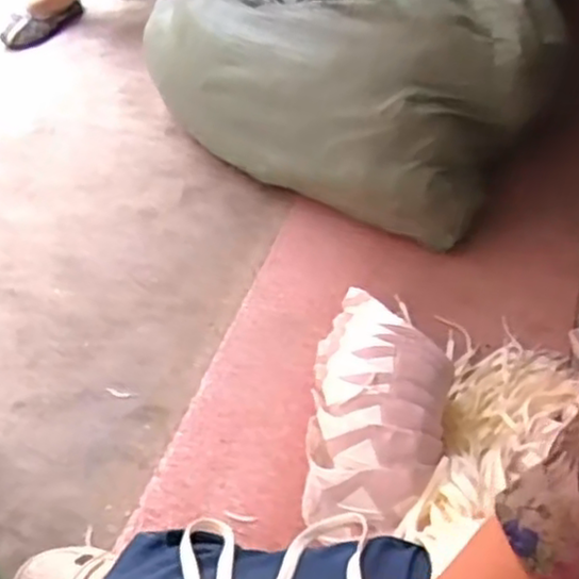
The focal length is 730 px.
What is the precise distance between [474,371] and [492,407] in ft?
0.24

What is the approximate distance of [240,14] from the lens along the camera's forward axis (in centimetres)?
120.1

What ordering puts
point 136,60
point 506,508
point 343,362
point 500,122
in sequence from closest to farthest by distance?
point 506,508 < point 343,362 < point 500,122 < point 136,60

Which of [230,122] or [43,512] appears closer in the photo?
[43,512]

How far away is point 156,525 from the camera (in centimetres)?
94.6

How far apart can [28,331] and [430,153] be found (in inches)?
27.65

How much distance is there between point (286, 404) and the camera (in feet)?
3.48

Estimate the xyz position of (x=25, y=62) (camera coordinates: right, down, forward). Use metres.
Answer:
(-0.631, -0.544, 1.742)

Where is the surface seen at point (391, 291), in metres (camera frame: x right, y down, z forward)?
(0.165, 0.002, 1.180)

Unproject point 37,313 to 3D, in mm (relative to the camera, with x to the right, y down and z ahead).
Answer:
(-414, 39, 1216)

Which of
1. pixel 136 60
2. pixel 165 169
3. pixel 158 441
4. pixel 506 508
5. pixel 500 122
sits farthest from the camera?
pixel 136 60

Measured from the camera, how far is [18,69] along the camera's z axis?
67.21 inches

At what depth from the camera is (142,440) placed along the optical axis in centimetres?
104.1

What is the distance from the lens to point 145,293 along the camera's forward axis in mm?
1224

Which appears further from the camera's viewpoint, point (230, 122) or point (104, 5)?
point (104, 5)

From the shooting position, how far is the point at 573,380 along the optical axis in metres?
1.05

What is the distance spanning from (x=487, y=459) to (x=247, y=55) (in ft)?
2.37

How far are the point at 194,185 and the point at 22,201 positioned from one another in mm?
327

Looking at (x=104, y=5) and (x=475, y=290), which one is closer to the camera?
(x=475, y=290)

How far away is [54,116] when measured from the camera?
155.7 centimetres

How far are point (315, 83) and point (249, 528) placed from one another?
650 millimetres

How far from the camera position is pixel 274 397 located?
106.9 cm

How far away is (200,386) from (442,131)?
53.6 cm
